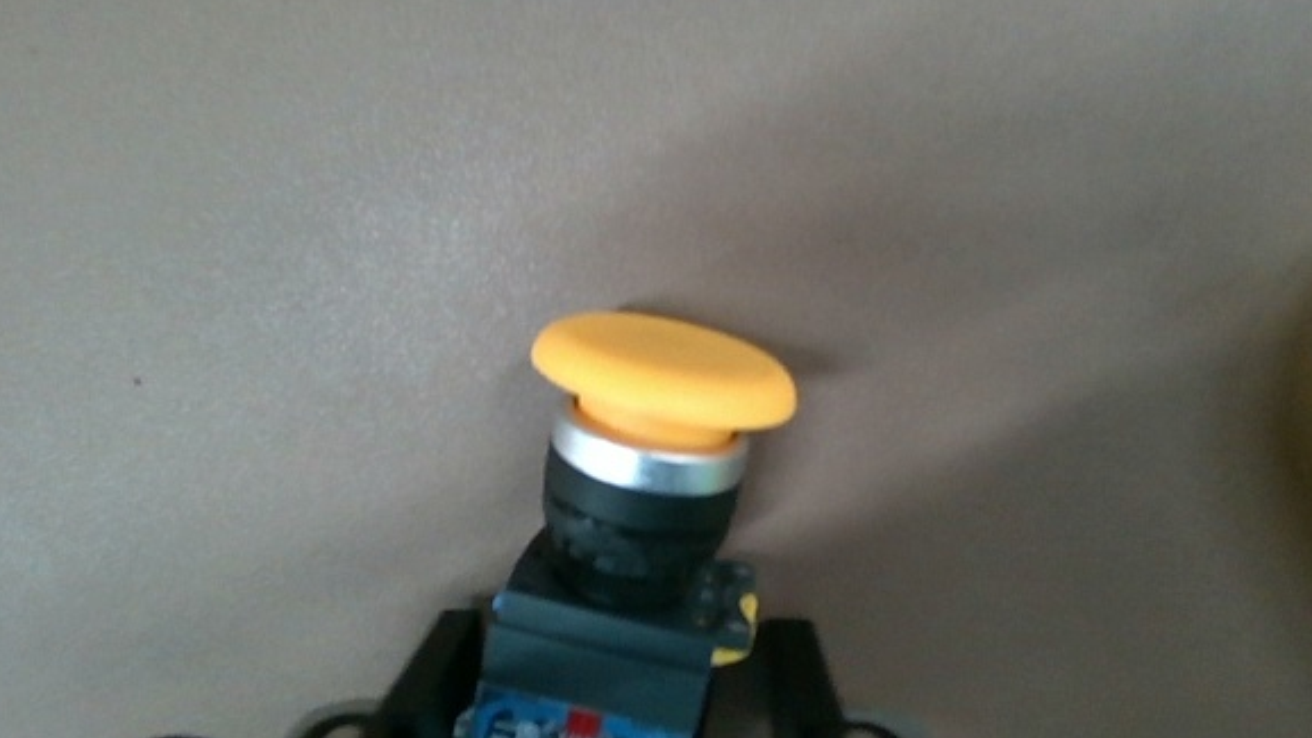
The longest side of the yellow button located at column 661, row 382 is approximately 3.6 cm.
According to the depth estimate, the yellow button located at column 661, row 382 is 11.6 cm from the camera.
